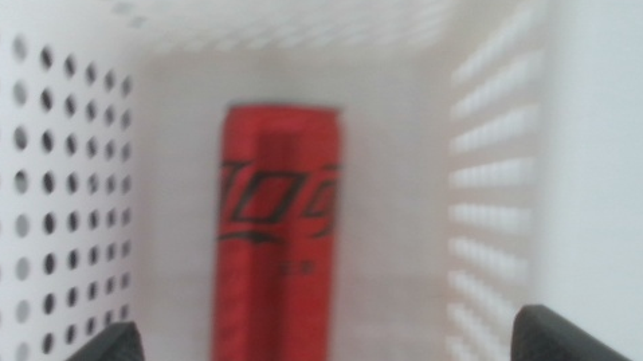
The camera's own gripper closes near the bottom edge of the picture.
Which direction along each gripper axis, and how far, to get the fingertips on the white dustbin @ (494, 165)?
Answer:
About 6.4 cm right, 0.1 cm up and 11.6 cm forward.
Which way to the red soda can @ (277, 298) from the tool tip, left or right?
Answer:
I'd say left.
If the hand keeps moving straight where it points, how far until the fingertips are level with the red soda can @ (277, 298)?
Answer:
The red soda can @ (277, 298) is 9.8 cm ahead.
